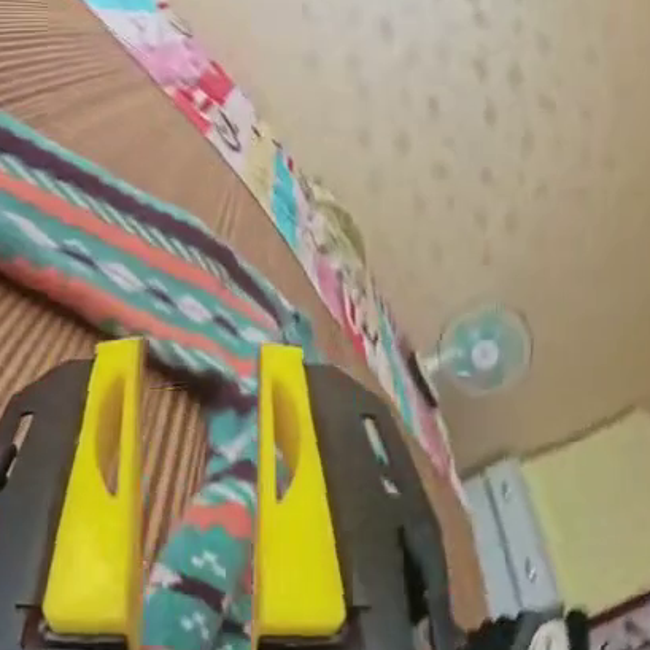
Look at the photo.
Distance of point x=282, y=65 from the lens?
approximately 61 inches
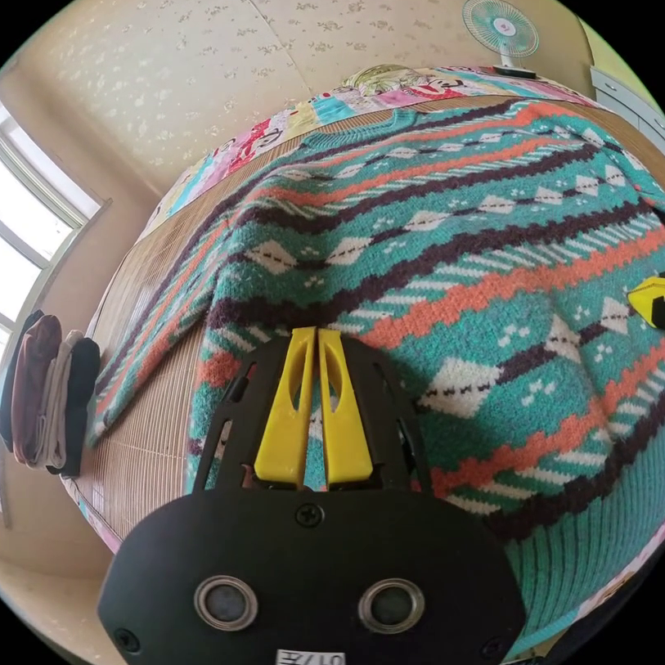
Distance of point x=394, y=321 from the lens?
approximately 6 inches
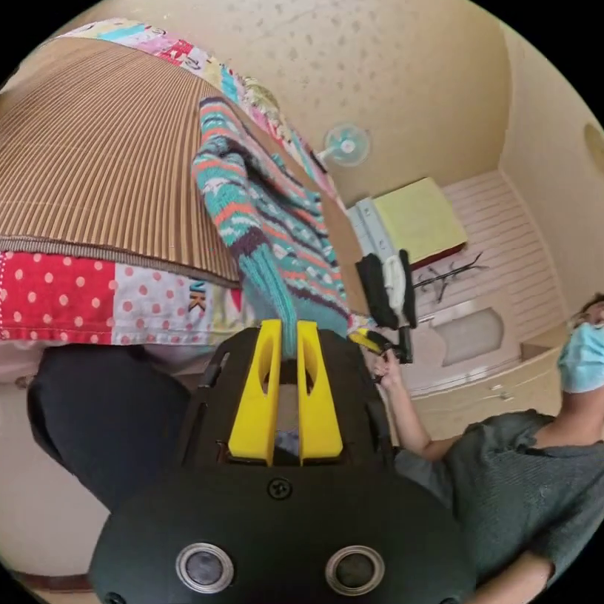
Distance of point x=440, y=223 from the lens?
approximately 92 inches
